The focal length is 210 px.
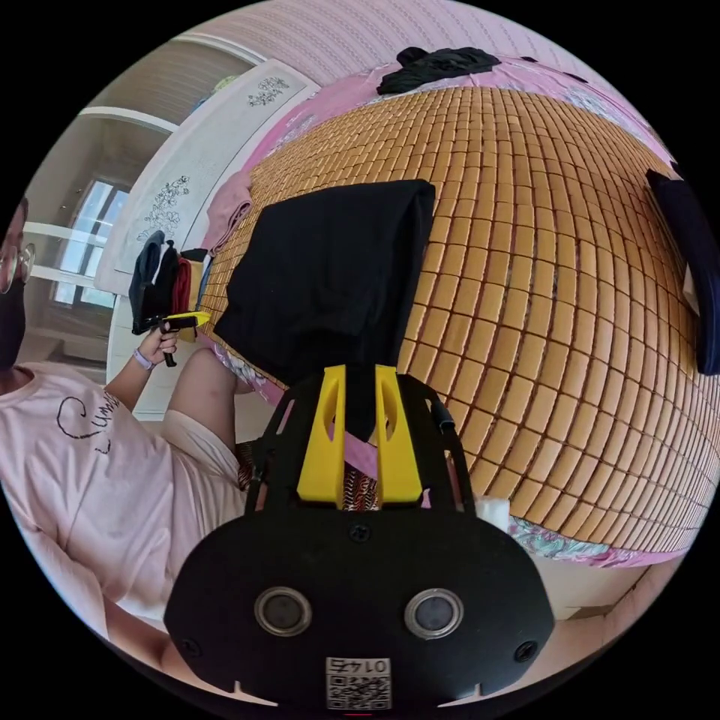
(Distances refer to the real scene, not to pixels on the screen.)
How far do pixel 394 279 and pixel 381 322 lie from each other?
5.1 cm

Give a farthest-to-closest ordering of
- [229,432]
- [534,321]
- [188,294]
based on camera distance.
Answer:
[188,294]
[229,432]
[534,321]

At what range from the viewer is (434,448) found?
70 millimetres

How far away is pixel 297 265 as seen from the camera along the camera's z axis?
308mm

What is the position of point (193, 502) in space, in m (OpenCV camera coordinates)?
(-0.286, 0.234, 0.247)

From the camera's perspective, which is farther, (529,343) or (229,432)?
(229,432)

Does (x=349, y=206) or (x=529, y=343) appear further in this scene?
(x=349, y=206)

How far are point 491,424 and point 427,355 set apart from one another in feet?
0.295

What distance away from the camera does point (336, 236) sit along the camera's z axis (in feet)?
0.899

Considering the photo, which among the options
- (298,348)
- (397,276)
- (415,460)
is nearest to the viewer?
(415,460)

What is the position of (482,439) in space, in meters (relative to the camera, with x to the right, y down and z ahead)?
(0.111, 0.066, 0.165)

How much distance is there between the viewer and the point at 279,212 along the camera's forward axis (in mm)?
352

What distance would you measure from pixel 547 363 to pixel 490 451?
0.307 ft

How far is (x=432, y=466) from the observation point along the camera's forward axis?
64 mm

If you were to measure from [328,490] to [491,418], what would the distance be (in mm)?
165

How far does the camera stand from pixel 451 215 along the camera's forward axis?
201 millimetres

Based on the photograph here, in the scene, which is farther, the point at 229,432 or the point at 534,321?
the point at 229,432

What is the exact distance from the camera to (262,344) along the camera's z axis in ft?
1.101

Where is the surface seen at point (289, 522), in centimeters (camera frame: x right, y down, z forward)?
(-1.9, 4.1, 4.5)

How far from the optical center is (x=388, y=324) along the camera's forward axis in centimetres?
22.1

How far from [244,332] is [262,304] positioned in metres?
0.074

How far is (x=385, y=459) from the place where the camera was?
68 mm

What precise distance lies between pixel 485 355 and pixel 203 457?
1.727 feet
